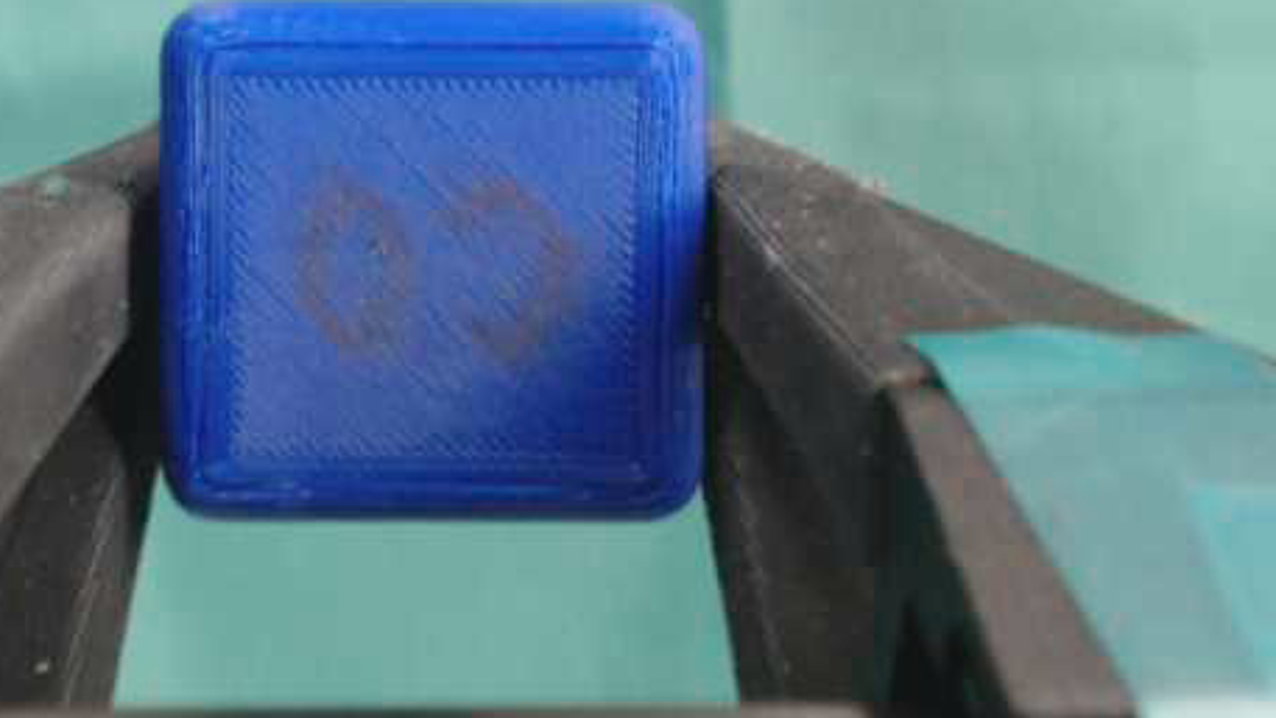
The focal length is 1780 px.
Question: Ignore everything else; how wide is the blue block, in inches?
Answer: 1.6

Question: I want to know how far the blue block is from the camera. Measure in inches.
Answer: 5.4

